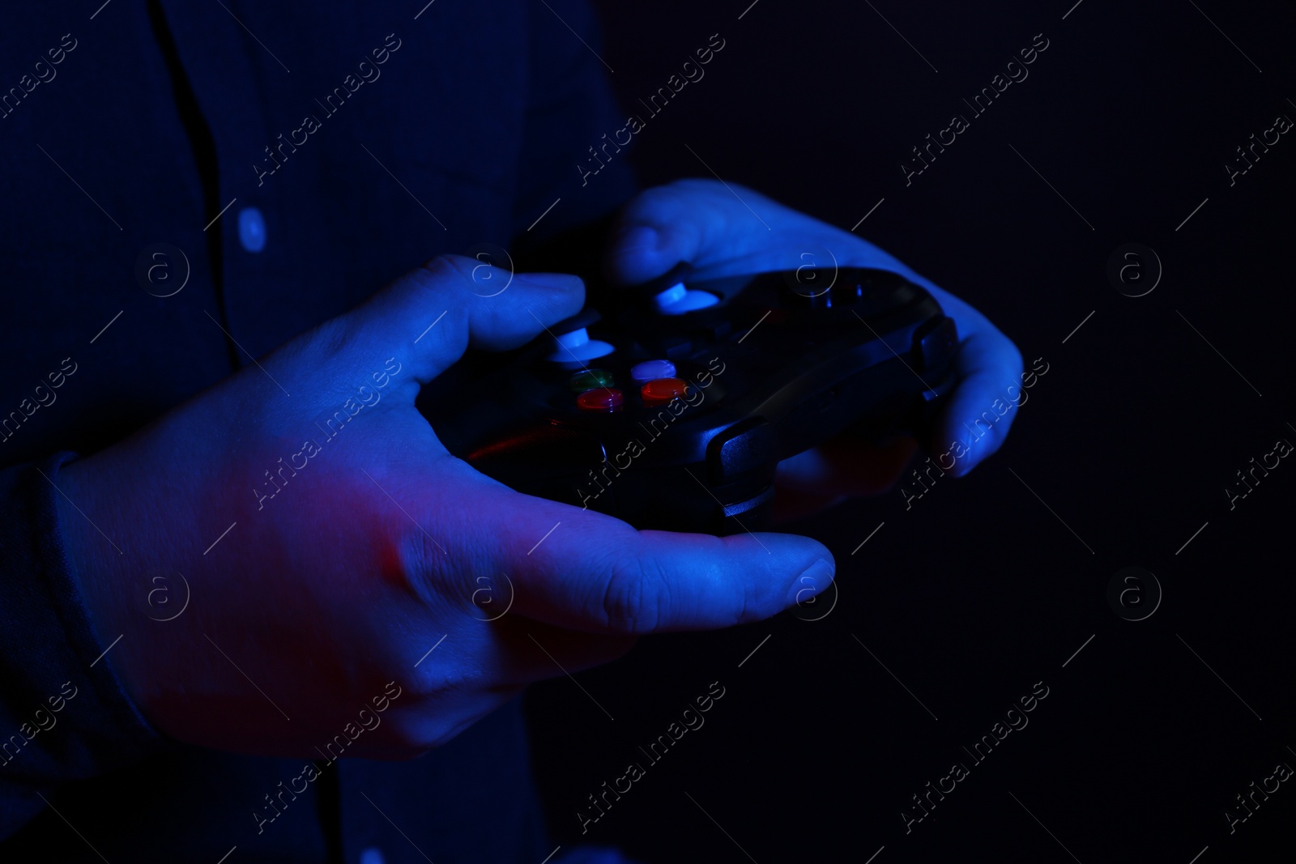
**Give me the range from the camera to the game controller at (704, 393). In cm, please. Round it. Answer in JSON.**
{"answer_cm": 32}

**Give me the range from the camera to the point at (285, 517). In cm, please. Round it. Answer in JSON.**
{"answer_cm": 29}

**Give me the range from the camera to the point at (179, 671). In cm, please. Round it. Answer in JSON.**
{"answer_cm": 30}

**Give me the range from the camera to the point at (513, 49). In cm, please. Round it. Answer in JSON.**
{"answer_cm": 47}

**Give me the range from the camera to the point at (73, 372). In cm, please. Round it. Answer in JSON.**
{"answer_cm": 36}

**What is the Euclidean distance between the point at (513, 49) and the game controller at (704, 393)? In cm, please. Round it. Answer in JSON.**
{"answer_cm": 21}

